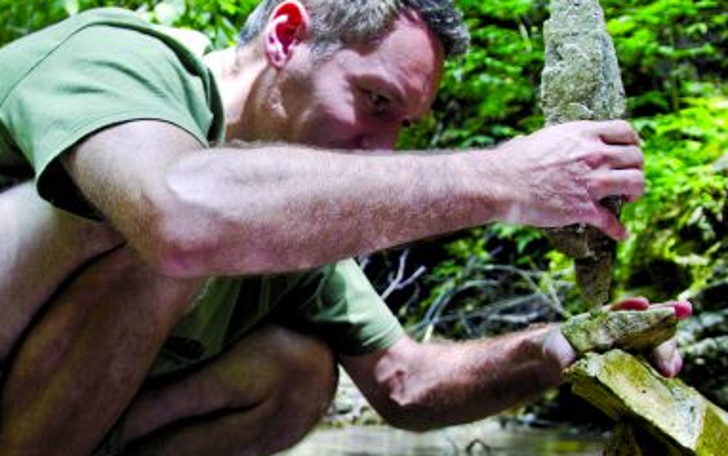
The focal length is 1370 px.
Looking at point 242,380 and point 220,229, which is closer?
point 220,229

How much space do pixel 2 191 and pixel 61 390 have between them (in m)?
0.37

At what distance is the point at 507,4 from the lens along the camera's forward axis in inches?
312

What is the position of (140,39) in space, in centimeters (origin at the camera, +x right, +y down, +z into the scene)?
(-37, -31, 225)

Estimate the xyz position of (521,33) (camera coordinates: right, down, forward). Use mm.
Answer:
(970, -1204, 8585)

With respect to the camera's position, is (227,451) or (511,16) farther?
(511,16)

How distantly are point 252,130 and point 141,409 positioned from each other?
0.62m

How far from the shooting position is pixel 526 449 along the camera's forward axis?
231 inches

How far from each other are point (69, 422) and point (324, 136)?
0.70 meters

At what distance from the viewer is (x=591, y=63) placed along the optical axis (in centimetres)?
224

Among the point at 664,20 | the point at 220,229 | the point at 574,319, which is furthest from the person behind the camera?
the point at 664,20

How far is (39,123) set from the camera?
6.92ft

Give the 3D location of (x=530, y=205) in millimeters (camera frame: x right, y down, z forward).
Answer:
(240, -33, 1996)

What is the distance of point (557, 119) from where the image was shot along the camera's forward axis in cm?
225

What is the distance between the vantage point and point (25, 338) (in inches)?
93.5

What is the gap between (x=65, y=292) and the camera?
2338 millimetres

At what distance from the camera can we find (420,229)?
1.98 m

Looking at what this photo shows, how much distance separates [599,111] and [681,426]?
515 mm

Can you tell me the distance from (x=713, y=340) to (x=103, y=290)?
14.7 ft

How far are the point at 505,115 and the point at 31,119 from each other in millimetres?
7575

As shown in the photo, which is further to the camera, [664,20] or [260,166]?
[664,20]

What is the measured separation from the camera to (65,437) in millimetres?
2433

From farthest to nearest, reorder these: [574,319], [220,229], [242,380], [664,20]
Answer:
[664,20] → [242,380] → [574,319] → [220,229]
